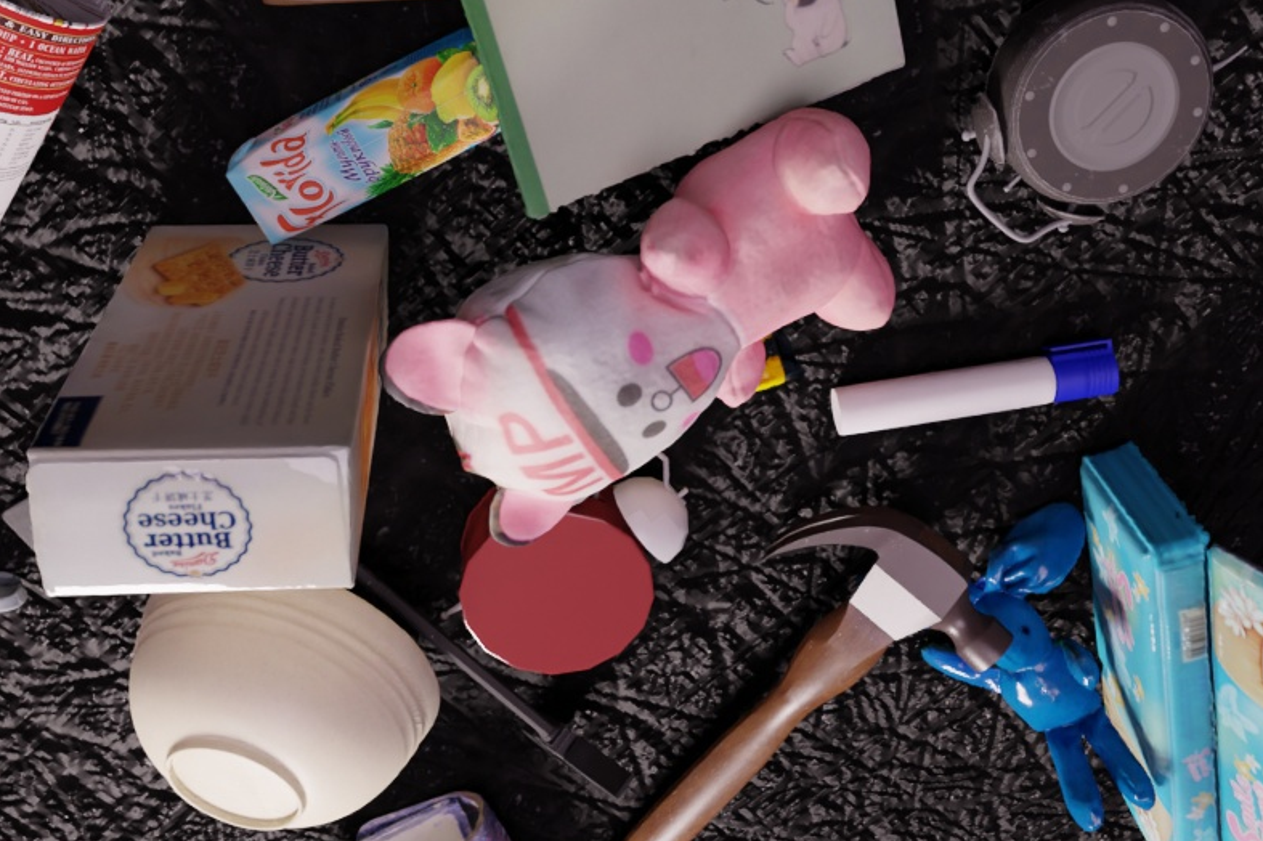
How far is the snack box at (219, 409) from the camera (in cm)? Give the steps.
Opposite edges: (27, 449), (374, 447)
Actual span ≈ 13.3 cm
Span in pixels = sqrt((374 - 27)^2 + (449 - 447)^2) = 347 px
Focal length ≈ 1470 px
Distance = focal length * actual span / span in pixels = 1470 * 13.3 / 347 = 56.3 cm
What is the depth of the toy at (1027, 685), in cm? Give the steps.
Opposite edges: (1016, 523), (1095, 830)
Actual span ≈ 16.2 cm
Span in pixels = sqrt((1095 - 1016)^2 + (830 - 523)^2) = 317 px
Distance = focal length * actual span / span in pixels = 1470 * 16.2 / 317 = 75.1 cm
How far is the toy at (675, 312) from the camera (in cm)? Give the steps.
Opposite edges: (405, 406), (857, 126)
Actual span ≈ 22.0 cm
Span in pixels = sqrt((857 - 405)^2 + (406 - 126)^2) = 532 px
Distance = focal length * actual span / span in pixels = 1470 * 22.0 / 532 = 60.8 cm
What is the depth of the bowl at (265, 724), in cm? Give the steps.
Opposite edges: (128, 700), (441, 700)
Actual span ≈ 14.8 cm
Span in pixels = 441 - 128 = 313 px
Distance = focal length * actual span / span in pixels = 1470 * 14.8 / 313 = 69.5 cm
